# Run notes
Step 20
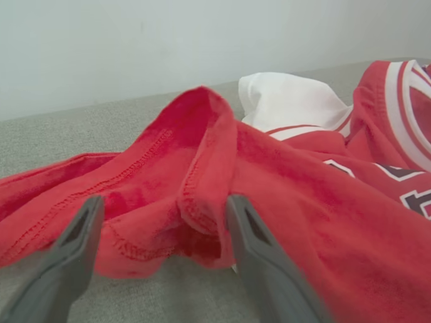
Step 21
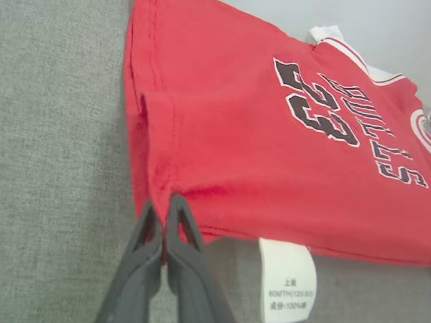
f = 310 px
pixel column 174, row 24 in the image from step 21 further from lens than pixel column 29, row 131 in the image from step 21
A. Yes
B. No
A.
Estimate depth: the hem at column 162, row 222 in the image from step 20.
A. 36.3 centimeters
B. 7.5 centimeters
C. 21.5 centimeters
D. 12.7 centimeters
D.
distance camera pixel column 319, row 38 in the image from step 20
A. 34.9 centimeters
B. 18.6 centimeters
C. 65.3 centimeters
C.
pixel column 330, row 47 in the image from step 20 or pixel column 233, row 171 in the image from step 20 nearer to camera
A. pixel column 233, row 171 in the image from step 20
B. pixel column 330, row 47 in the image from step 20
A.
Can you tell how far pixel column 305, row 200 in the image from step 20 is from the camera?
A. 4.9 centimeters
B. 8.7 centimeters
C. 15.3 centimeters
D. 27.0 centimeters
C.
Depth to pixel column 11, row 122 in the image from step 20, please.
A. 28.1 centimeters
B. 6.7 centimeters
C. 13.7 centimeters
A.
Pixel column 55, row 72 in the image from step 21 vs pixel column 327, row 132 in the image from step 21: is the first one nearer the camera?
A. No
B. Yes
B.
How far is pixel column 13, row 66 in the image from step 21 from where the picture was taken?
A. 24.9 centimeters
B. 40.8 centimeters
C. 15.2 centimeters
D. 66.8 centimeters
C.
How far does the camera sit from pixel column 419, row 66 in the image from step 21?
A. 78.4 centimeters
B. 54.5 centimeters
A.
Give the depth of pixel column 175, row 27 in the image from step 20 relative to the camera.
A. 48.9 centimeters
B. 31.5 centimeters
A.
